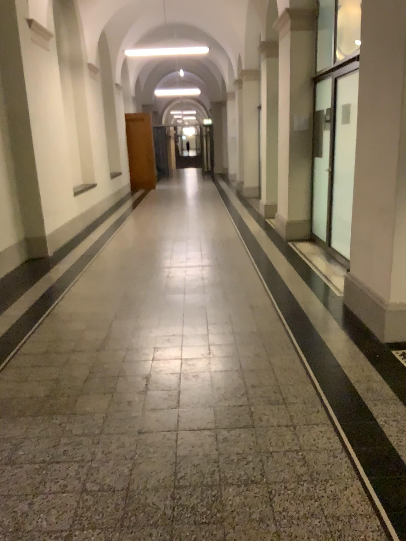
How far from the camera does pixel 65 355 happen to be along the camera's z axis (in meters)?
3.26

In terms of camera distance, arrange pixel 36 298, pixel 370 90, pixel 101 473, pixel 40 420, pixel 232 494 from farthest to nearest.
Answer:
1. pixel 36 298
2. pixel 370 90
3. pixel 40 420
4. pixel 101 473
5. pixel 232 494

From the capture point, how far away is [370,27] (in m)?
3.03

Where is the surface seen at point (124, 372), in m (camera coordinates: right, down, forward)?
(-0.52, 0.68, 2.98)

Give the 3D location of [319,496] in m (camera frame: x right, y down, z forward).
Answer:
(0.48, 0.95, 1.89)

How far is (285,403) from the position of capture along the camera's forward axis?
8.41ft

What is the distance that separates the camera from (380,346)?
10.3ft

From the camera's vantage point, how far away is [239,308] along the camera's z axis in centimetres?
402

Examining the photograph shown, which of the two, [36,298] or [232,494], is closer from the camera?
[232,494]

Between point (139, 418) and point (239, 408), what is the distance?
0.55 metres

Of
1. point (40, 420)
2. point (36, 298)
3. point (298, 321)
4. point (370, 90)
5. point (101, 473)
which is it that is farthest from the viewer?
point (36, 298)

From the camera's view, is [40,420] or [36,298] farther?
[36,298]

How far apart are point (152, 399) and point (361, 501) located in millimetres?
1254

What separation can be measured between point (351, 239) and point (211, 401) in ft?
5.98

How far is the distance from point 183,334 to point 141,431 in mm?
1234

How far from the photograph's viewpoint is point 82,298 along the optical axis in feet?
14.7

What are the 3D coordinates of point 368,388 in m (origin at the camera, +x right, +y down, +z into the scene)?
(0.96, 0.70, 2.66)

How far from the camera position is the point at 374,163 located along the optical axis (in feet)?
10.9

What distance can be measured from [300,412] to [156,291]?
2365mm

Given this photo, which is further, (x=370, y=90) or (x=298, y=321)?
(x=298, y=321)

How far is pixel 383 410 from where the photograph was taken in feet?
8.01

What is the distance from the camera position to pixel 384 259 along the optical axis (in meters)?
3.32

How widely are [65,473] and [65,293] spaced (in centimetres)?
274
